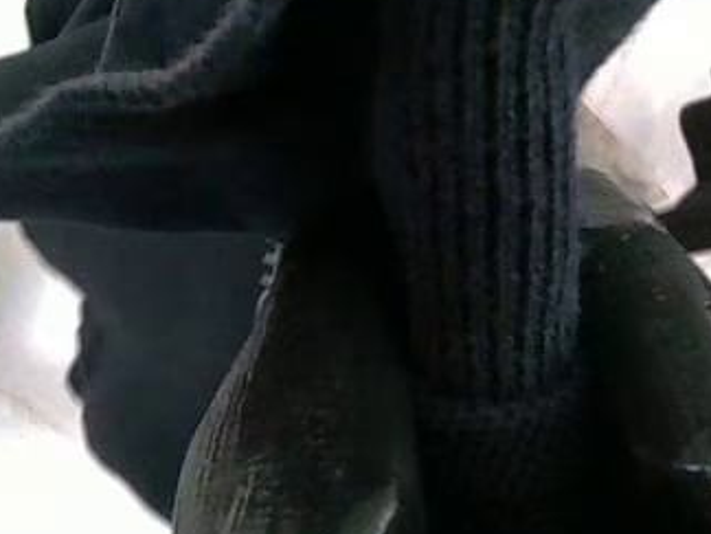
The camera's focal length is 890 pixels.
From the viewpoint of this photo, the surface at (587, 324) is 66 millimetres away.
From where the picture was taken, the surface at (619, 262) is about 68 millimetres away.
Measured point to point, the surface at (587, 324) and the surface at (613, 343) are 3 millimetres apart.
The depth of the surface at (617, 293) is 66 millimetres.
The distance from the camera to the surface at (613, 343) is 63 millimetres.
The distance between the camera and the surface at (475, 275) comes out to 61 millimetres.
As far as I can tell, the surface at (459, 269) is 61 millimetres from the camera.
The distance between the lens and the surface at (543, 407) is 63 millimetres.
